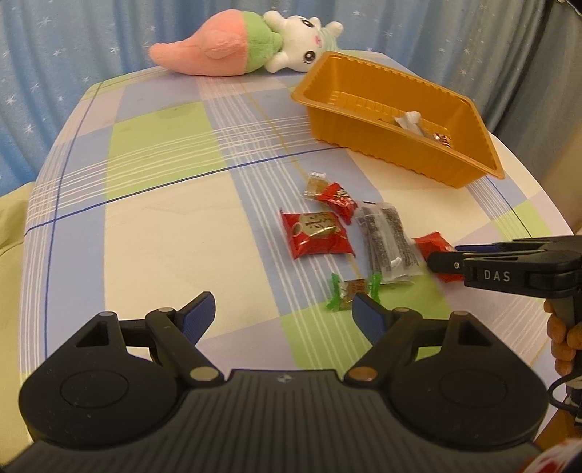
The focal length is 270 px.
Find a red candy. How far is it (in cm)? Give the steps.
Pixel: (320, 232)
Edges: (287, 235), (345, 230)
Apparent size = √((345 − 287)² + (235 − 230)²) = 58 px
True size ≈ 5.0 cm
Distance from the camera = focal length × true size ÷ apparent size = 270 × 5.0 ÷ 58 = 23.3 cm
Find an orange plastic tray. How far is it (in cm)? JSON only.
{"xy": [352, 97], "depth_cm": 41.4}
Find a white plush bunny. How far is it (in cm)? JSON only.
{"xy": [306, 40], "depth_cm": 41.5}
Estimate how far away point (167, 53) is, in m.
0.400
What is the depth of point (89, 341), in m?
0.069
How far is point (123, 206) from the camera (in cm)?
25.8
